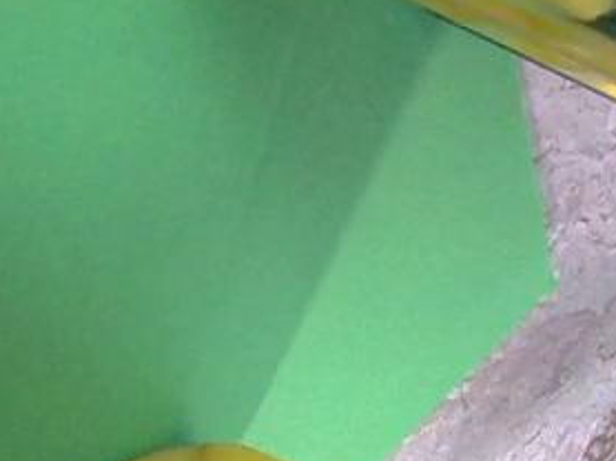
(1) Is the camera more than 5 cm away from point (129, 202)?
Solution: yes
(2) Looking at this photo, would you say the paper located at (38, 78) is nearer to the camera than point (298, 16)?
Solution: yes
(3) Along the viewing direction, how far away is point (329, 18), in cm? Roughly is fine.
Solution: approximately 9 cm
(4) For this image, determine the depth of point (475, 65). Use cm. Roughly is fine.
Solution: approximately 12 cm
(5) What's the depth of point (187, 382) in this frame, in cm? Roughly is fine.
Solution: approximately 9 cm
